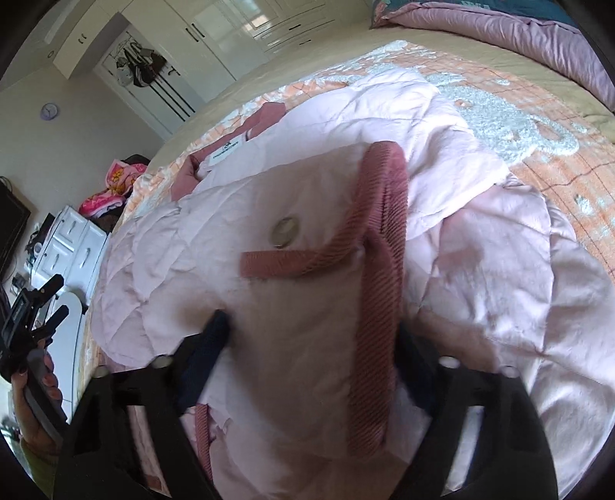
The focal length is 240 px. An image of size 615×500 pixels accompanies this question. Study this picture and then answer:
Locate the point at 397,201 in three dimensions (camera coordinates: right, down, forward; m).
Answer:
(0.041, -0.023, 0.098)

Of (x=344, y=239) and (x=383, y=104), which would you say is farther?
(x=383, y=104)

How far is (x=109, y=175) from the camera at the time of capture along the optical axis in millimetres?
1558

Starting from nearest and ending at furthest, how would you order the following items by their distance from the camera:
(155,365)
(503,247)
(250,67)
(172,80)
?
(155,365) → (503,247) → (250,67) → (172,80)

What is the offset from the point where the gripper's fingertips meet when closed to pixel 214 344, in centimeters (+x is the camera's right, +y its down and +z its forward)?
(-4.0, 0.2, -4.0)

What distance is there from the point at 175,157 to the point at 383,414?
2.788 ft

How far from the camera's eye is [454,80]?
209 millimetres

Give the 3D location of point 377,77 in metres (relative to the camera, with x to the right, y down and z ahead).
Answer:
(0.071, -0.173, 0.179)

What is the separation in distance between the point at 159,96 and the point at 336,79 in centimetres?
306.6

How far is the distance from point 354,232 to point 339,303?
28 millimetres

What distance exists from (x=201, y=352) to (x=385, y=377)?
2.67 inches

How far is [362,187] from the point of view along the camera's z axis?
9.7cm

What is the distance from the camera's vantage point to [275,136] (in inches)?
7.81

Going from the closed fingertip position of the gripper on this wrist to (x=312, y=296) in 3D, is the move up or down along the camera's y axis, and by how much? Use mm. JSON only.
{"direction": "up", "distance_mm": 18}

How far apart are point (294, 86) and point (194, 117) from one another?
0.956m

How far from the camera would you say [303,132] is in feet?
0.595

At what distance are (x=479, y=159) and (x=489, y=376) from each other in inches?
4.54

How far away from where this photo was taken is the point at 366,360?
3.03 inches

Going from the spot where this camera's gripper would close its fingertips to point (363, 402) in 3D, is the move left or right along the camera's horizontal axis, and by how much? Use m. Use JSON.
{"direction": "right", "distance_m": 0.020}

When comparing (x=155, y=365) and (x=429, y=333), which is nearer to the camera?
(x=155, y=365)

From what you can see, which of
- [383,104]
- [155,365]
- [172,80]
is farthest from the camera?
[172,80]

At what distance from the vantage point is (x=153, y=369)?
0.061m

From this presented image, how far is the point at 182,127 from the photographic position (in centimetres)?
108.4

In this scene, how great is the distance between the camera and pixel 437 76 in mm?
231

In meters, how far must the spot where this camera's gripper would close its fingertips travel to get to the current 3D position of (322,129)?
0.142

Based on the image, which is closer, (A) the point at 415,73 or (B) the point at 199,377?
(B) the point at 199,377

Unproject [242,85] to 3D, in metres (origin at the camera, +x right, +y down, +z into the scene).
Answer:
(-0.298, -0.788, 0.883)
